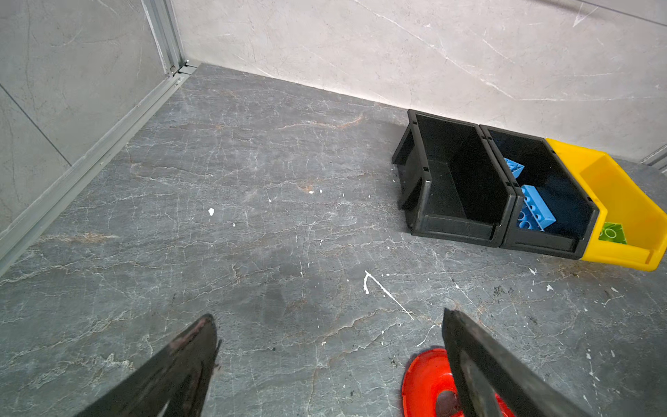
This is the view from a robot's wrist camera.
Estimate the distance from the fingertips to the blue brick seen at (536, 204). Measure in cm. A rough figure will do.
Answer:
41
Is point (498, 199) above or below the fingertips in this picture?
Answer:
above
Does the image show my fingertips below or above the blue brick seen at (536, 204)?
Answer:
below
